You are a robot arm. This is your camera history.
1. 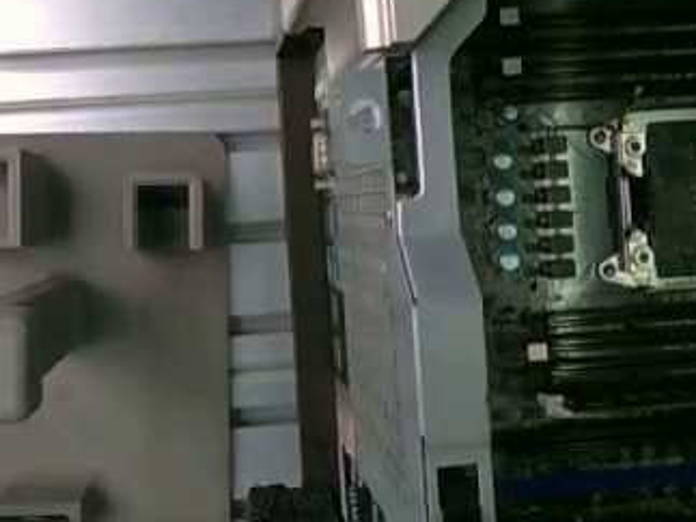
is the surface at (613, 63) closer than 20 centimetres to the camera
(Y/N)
N.
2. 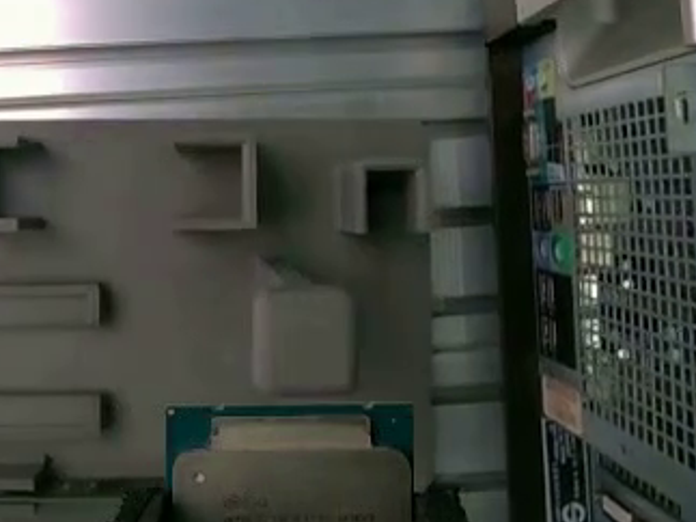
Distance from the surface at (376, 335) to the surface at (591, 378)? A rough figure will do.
~9 centimetres.
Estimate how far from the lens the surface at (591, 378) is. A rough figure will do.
~34 centimetres.
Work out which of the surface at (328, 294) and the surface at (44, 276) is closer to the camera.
The surface at (328, 294).
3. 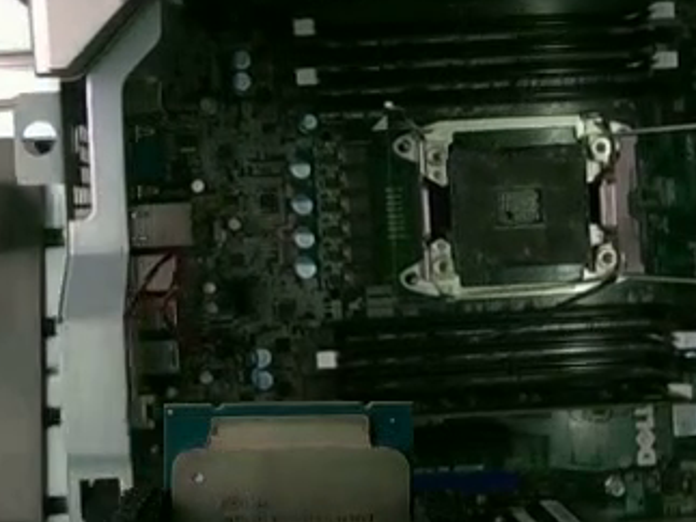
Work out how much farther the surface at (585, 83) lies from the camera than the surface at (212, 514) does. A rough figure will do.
~22 centimetres.
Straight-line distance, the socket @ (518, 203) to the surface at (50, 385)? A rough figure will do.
~22 centimetres.
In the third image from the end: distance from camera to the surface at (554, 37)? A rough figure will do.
~36 centimetres.
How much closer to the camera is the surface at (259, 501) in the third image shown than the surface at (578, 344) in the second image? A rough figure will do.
19 centimetres.
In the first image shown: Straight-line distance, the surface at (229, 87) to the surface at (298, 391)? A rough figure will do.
~13 centimetres.
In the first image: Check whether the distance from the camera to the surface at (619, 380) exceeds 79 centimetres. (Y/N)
N.
